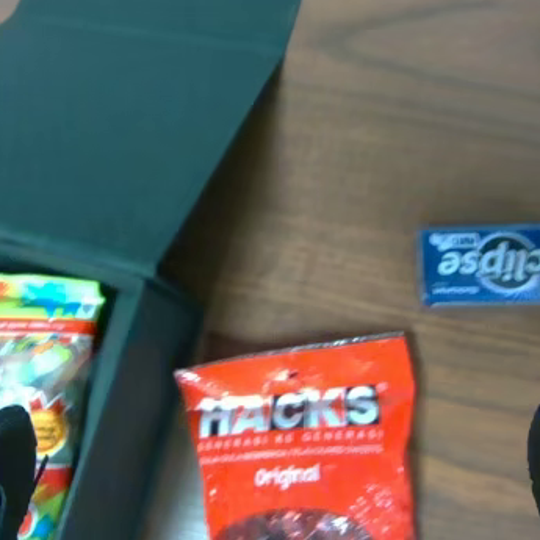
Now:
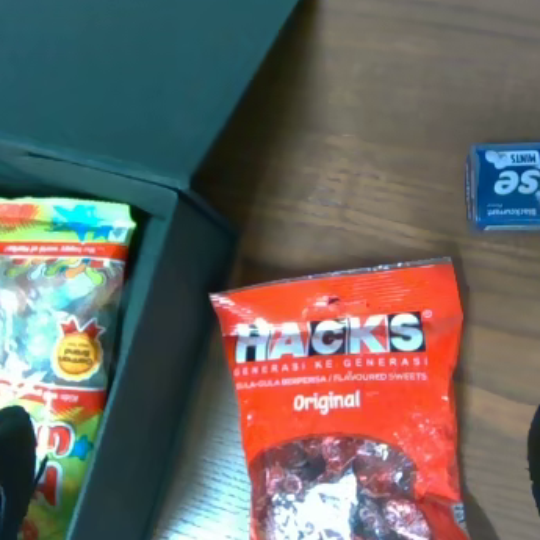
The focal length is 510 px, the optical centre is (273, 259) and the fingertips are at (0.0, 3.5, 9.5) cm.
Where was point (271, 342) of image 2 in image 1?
[234, 416]
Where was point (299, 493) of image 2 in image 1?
out of view
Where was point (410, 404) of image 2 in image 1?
[367, 477]
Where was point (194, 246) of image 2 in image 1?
[160, 324]
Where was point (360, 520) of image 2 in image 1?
out of view
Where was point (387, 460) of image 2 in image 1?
[345, 533]
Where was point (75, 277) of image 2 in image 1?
[43, 353]
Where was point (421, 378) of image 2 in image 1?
[377, 450]
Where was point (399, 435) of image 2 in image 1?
[357, 508]
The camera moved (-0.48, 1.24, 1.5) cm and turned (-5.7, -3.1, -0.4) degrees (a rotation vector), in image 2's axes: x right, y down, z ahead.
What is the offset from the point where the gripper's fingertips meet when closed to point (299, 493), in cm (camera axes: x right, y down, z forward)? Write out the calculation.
Same point in image 1: out of view, so can't triangulate
Depth by eye ≈ 21.5 cm
Right of the camera = (x − centre x) × depth / focal length = (299 − 273) × 21.5 / 510 = 1.1 cm
Down from the camera = (y − centre y) × depth / focal length = (493 − 259) × 21.5 / 510 = 9.9 cm
From the fingertips = (right, down, depth) − fingertips = (1.1, 9.9, 21.5) − (0.0, 3.5, 9.5) = (1.1, 6.4, 12.0) cm
Between the fingers? no
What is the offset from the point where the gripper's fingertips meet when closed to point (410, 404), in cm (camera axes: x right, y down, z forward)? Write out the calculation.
Same point in image 1: (367, 477)
Lens distortion: small
Corrected for the turn = (367, 477) rotated by (5.7, 3.1, 0.4) degrees = (391, 422)
Disparity in x = 391 − 410 = -19 px
Pixels from centre = 391 − 273 = 118 px
Depth = (focal length × move right − pixels from centre × move ahead) / disparity = (510 × (-0.48) − 118 × 1.5) / (-19) = (-244.8 − 177) / (-19) = -421.8 / (-19) = 22.2 cm
Right of the camera = (x − centre x) × depth / focal length = (410 − 273) × 22.2 / 510 = 6.0 cm
Down from the camera = (y − centre y) × depth / focal length = (404 − 259) × 22.2 / 510 = 6.3 cm
From the fingertips = (right, down, depth) − fingertips = (6.0, 6.3, 22.2) − (0.0, 3.5, 9.5) = (6.0, 2.8, 12.7) cm
Between the fingers? no
